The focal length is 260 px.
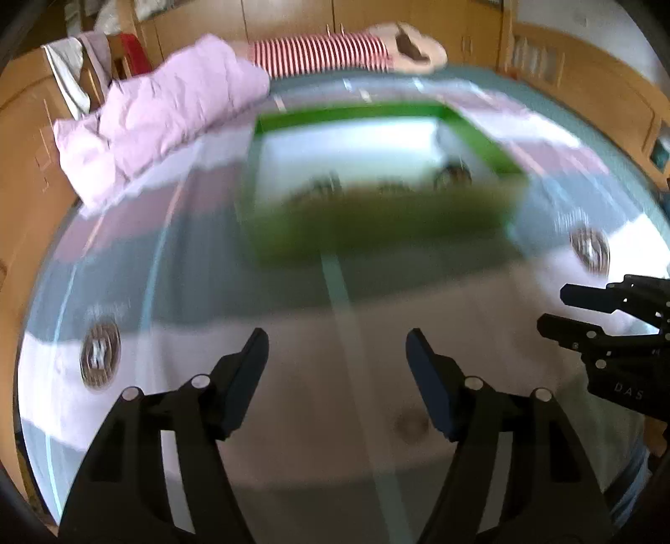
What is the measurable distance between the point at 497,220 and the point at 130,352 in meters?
0.395

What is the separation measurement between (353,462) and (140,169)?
0.568 m

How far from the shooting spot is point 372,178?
1.001 feet

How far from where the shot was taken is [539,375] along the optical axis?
0.152 metres

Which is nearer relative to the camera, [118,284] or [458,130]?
[118,284]

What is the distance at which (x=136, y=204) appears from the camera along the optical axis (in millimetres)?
325

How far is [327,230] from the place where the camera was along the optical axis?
20.8 cm

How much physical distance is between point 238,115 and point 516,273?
24.06 inches

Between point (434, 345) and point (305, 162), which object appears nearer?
point (434, 345)

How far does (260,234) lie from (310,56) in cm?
88.4

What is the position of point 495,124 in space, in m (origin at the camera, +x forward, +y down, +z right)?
(0.432, -0.316, 0.361)

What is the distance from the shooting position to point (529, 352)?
0.166 metres

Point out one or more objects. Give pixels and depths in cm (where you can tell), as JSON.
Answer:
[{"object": "green box", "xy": [377, 226], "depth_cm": 21.1}, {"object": "bed sheet", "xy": [293, 293], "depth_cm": 21.7}, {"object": "pink quilt", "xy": [159, 113], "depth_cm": 36.7}, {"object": "striped plush toy", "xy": [335, 50], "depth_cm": 70.2}, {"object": "small dark ring", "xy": [413, 425]}]

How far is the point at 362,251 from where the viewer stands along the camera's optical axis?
236 millimetres

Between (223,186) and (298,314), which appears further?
(223,186)

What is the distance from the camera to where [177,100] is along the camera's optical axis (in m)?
0.380

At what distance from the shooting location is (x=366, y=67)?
2.446ft

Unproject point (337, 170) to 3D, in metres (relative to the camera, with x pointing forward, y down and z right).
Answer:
(0.318, -0.122, 0.004)
